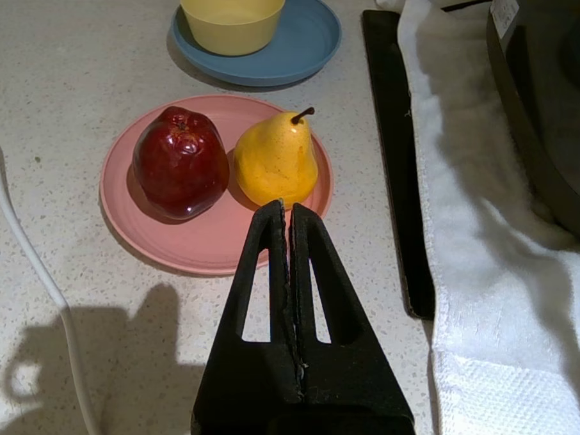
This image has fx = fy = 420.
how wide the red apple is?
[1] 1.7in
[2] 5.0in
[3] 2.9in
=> 3
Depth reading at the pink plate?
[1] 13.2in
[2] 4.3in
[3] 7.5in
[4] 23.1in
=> 1
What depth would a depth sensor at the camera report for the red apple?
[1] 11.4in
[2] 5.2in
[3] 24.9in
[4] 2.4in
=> 1
